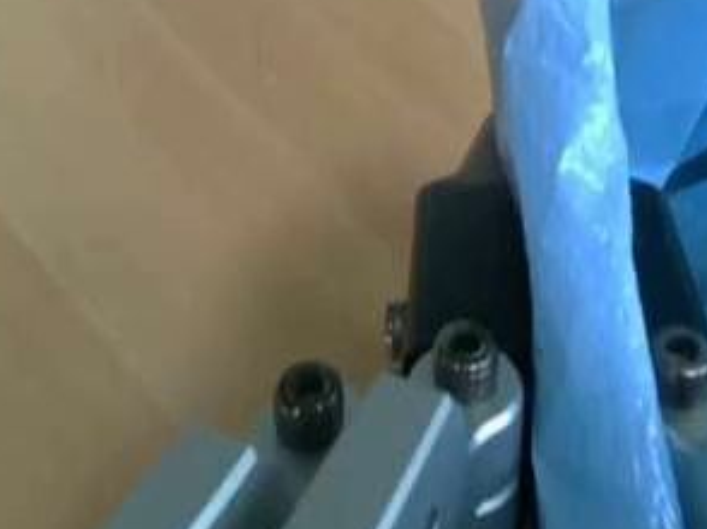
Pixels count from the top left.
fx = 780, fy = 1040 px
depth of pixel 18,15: 577mm
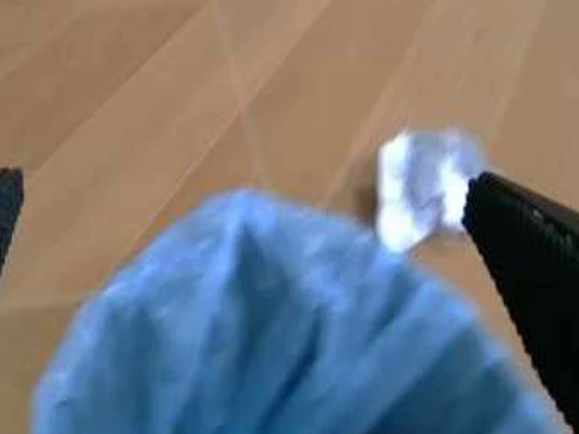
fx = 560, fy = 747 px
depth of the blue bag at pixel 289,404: 323mm
